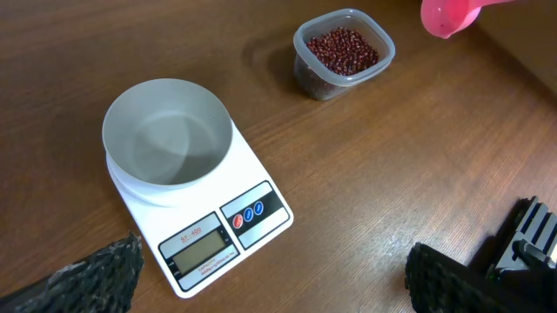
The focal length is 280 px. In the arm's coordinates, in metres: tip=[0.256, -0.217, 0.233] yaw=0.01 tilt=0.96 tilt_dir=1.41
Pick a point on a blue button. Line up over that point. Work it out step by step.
Blue button: pixel (258, 207)
Going straight down, the gripper lands at: (223, 288)
Offset right in the image ≈ 0.030 m
Offset up in the image ≈ 0.087 m
Image right, in the arm's axes = (cos(yaw), sin(yaw)) = (cos(0.01), sin(0.01)) = (1.000, 0.010)
Image up, in the arm's axes = (-sin(yaw), cos(yaw)) = (-0.010, 1.000)
Move = offset right · image right + offset up · image up = 0.030 · (1.000, 0.010) + 0.087 · (-0.010, 1.000) = (0.029, 0.087) m
New position = tip + move = (0.256, -0.217) + (0.029, 0.087) = (0.285, -0.130) m
Length of the move = √(0.029² + 0.087²) = 0.092 m
Already lined up (within 0.02 m)? 0.092 ≥ 0.02, so no
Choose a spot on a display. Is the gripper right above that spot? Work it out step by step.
Display: pixel (188, 259)
Going straight down, the gripper lands at: (223, 288)
Offset right in the image ≈ -0.040 m
Offset up in the image ≈ 0.025 m
Image right, in the arm's axes = (cos(yaw), sin(yaw)) = (cos(0.01), sin(0.01)) = (1.000, 0.010)
Image up, in the arm's axes = (-sin(yaw), cos(yaw)) = (-0.010, 1.000)
Move = offset right · image right + offset up · image up = -0.040 · (1.000, 0.010) + 0.025 · (-0.010, 1.000) = (-0.040, 0.025) m
New position = tip + move = (0.256, -0.217) + (-0.040, 0.025) = (0.216, -0.192) m
Length of the move = √((-0.040)² + 0.025²) = 0.047 m
Lined up (within 0.02 m)? 0.047 ≥ 0.02, so no
